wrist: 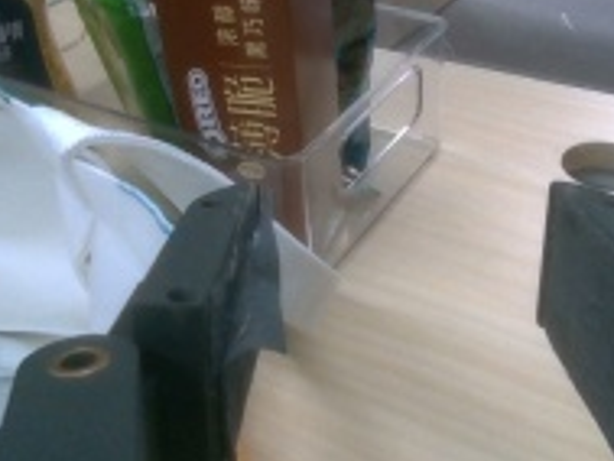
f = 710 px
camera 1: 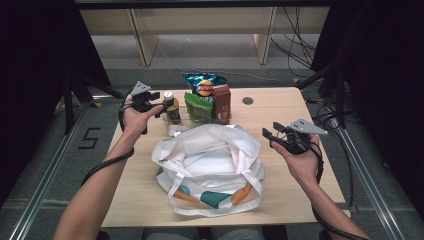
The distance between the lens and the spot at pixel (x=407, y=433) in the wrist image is 10 in.
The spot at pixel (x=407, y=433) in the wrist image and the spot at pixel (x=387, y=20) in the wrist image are 9 in apart.
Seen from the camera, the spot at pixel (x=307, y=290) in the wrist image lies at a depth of 10 in.
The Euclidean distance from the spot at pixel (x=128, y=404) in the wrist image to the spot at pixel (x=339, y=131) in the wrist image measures 10 in.
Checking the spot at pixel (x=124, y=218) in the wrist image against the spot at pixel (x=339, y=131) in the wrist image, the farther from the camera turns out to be the spot at pixel (x=339, y=131) in the wrist image.
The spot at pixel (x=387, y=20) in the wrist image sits 15 in from the camera.
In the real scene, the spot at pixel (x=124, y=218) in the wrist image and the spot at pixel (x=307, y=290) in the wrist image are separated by 3 in, point to point.
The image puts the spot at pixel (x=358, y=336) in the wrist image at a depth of 12 in.
